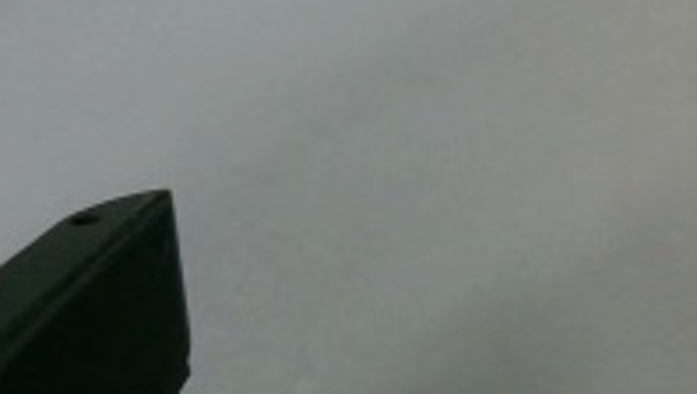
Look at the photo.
Looking through the camera, pixel 652,244 is about 154 mm away.
Pixel 533,346 sits 150 mm from the camera.
The distance from the camera to pixel 103,374 is 81 mm.
The camera depth at pixel 568,332 is 149 mm.
Relative to the camera, pixel 547,205 sits at a depth of 161 mm.
The actual distance between pixel 652,244 and pixel 110,121 is close to 126 mm.
